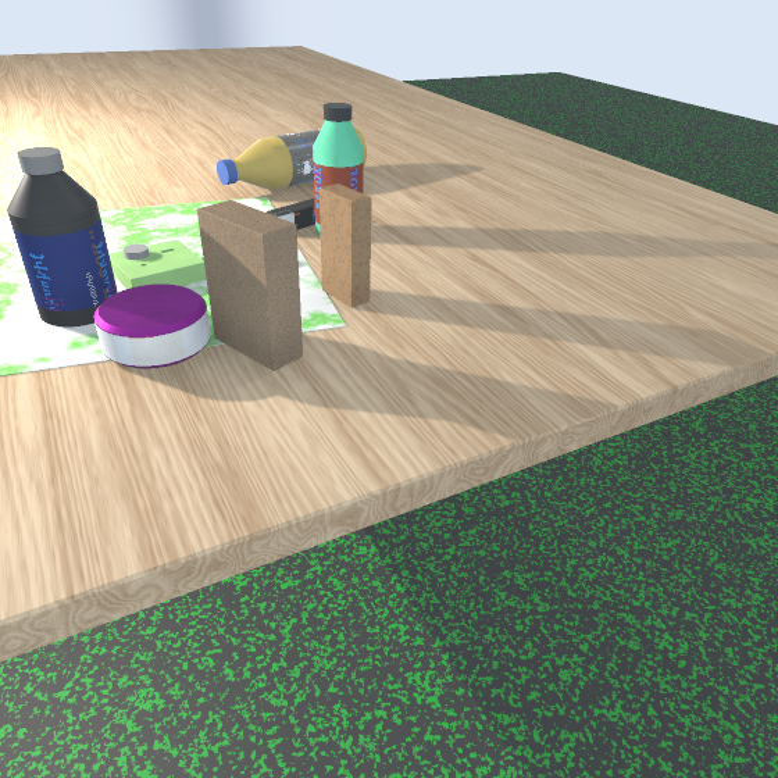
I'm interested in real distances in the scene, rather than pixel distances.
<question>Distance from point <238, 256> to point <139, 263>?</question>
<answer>0.198 metres</answer>
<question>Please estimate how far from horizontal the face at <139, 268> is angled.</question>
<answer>1°</answer>
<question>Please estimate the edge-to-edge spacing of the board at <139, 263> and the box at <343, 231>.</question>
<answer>0.115 metres</answer>
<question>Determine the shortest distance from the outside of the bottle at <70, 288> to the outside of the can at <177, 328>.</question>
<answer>0.026 metres</answer>
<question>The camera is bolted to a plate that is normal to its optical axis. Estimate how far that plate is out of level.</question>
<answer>55°</answer>
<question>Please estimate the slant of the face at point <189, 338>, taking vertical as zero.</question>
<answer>0°</answer>
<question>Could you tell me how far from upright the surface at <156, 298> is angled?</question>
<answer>90°</answer>
